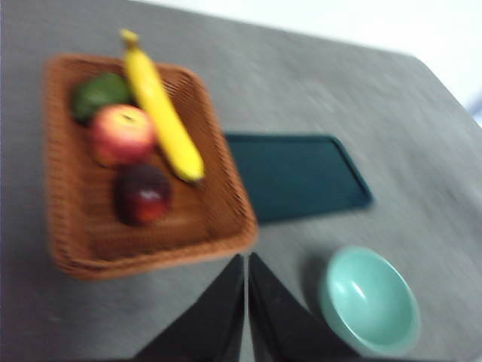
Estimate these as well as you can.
How big is the gap between the gripper tips and the red-orange apple-like fruit @ (121, 133) in millimetres? It measures 291 mm.
How far is the long yellow banana @ (162, 112) from the fingertips, broken down into sideways, up-down and forward-back in millimetres? 107 mm left, 1 mm up and 327 mm forward to reach the long yellow banana @ (162, 112).
Lateral shift needed to align the end effector with the brown woven wicker basket @ (218, 226) in millimetres? Estimate: 35 mm left.
Please tell me the depth of the brown woven wicker basket @ (218, 226) as seen from the camera. [millimetres] It's roughly 402 mm from the lens.
